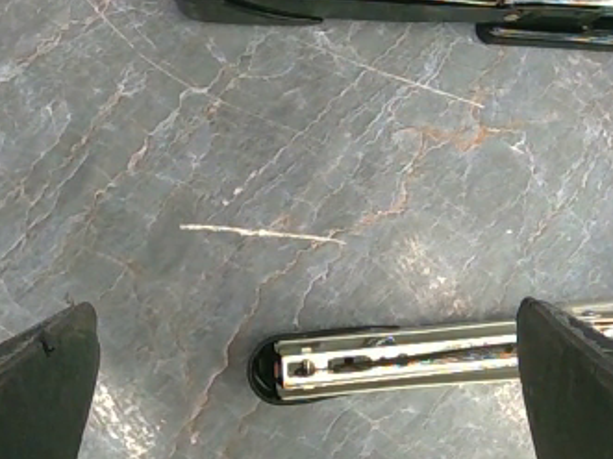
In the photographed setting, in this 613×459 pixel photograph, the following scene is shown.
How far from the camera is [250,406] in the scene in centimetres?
30.1

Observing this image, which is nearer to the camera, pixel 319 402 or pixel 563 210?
pixel 319 402

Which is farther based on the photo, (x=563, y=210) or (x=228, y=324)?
(x=563, y=210)

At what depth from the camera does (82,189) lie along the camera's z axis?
0.296m

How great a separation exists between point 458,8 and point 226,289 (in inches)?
6.08

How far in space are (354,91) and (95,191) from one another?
118mm

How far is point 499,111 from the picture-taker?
0.328 meters

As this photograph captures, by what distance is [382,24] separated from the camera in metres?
0.321

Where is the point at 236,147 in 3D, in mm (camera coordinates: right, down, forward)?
(-30, -35, 307)

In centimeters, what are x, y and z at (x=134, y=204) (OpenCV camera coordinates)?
(-7.1, -1.0, 29.9)

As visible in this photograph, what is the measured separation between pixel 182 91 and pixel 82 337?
18.3cm

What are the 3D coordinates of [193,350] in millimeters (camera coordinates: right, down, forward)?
(-46, 50, 299)

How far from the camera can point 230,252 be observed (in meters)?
0.304

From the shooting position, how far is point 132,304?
29.6 cm

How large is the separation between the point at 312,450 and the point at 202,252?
0.095 metres

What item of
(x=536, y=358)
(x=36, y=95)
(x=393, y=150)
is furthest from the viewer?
(x=393, y=150)

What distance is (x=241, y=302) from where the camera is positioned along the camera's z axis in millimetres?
303

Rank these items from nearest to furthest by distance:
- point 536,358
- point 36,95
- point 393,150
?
point 536,358
point 36,95
point 393,150

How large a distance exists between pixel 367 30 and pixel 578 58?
10.2 cm

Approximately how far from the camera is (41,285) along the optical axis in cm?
29.1

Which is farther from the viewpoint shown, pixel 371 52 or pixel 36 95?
pixel 371 52

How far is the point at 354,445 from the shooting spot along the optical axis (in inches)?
12.09

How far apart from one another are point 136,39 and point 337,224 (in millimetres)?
115
